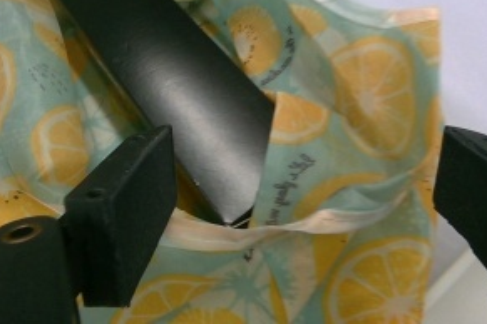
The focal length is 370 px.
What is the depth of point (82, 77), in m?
0.19
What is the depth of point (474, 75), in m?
0.24
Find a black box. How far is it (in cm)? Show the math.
Location: (163, 81)
Edge pixels: (131, 97), (210, 38)
Apparent span = √((210 - 131)² + (97 - 38)²) = 99 px
Physical span ≈ 4.5 cm
Depth = focal length · physical span / apparent span = 370 · 4.5 / 99 = 16.8 cm
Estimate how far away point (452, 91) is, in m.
0.23
